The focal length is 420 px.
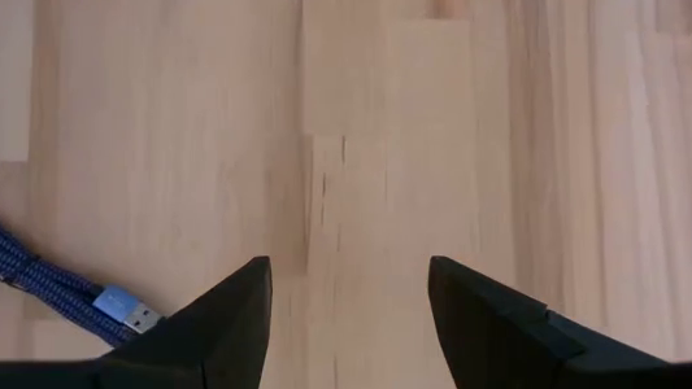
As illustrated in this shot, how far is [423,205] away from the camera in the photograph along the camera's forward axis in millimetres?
226

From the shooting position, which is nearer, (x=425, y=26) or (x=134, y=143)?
(x=134, y=143)

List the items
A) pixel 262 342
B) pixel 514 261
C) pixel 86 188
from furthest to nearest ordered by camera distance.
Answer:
pixel 514 261, pixel 86 188, pixel 262 342

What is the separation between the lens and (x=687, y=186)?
25.1 cm

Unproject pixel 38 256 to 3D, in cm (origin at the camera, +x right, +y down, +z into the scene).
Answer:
(-14.9, 3.0, 19.1)

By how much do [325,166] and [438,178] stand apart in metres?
0.061

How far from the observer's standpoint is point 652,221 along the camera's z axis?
0.246 m

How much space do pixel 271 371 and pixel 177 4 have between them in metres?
0.197

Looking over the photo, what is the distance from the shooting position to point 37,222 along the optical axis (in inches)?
7.71

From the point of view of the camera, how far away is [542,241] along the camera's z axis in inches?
9.24

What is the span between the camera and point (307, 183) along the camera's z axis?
218 millimetres

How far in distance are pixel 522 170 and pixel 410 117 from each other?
6.8 cm

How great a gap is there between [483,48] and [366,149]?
0.291 ft

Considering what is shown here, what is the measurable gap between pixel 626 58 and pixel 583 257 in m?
0.118

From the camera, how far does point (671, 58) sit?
0.844 feet

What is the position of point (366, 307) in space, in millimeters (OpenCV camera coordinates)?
(10, 59, 217)

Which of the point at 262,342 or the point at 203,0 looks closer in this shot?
the point at 262,342

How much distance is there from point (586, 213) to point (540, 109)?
0.063 m

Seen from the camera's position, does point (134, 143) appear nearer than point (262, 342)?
No

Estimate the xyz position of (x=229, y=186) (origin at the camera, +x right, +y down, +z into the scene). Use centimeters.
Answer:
(-6.0, -0.4, 21.2)

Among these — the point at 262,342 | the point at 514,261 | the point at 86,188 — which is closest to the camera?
the point at 262,342

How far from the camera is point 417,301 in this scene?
8.71 inches

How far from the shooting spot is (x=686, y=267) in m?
0.247
